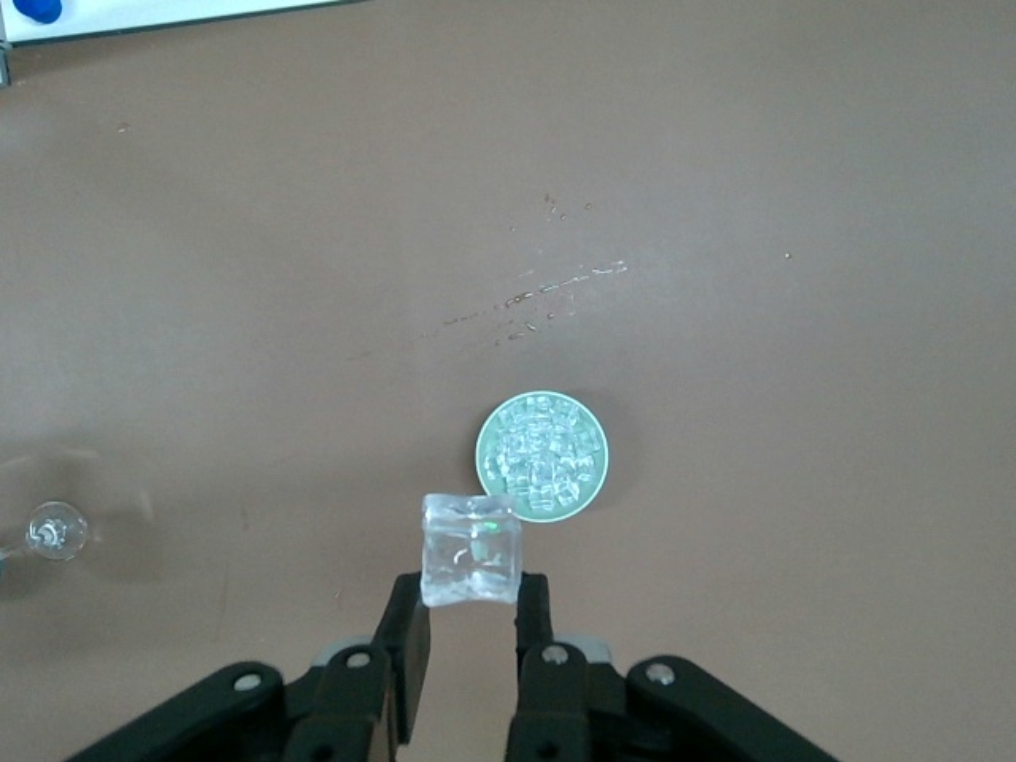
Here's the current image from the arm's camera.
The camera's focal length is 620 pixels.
[INFO] the ice at column 470, row 532_width: 2.8 cm
[INFO] the ice at column 470, row 532 camera distance: 17.6 cm
